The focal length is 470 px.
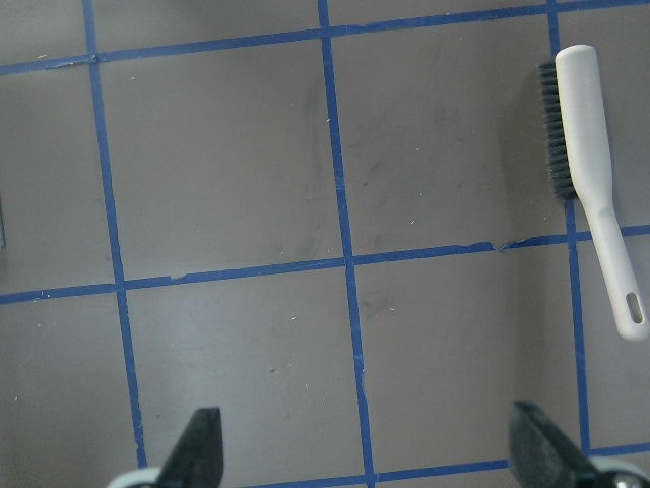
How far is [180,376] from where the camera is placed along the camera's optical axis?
0.506 metres

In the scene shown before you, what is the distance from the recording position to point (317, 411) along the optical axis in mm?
509

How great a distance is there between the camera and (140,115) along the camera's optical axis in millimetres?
489

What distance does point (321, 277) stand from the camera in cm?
50.0

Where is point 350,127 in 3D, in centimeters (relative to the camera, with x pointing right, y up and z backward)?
(2.6, 12.3, -49.0)

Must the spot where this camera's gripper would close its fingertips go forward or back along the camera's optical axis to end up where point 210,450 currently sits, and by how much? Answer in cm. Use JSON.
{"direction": "back", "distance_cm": 2.8}

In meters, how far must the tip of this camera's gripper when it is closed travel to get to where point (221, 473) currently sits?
0.049

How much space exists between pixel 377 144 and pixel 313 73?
0.323 feet

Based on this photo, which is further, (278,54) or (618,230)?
(278,54)

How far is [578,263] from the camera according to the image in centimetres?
50.0

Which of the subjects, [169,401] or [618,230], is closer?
[618,230]

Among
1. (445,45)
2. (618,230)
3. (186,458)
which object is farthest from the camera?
(445,45)

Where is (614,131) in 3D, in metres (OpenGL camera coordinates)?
(0.302, 0.119, -0.491)

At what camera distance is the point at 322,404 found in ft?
1.667

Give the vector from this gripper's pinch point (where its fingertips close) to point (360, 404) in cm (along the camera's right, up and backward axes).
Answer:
(2.4, -11.3, -34.8)

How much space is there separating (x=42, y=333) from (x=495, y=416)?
1.624 ft

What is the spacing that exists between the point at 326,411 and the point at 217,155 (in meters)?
0.296

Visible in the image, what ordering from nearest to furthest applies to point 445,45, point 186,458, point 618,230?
point 186,458
point 618,230
point 445,45

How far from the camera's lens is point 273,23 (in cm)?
48.4

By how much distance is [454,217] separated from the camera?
496mm

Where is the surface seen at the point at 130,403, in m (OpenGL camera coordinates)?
(-0.211, -0.170, -0.508)

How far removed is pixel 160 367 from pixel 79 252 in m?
0.149

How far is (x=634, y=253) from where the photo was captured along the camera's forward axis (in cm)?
49.9

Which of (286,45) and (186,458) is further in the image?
(286,45)

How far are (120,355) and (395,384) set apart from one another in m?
0.297

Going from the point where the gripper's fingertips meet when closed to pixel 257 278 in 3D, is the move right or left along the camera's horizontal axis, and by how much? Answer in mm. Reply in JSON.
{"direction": "left", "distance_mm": 85}

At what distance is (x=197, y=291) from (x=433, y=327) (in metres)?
0.254
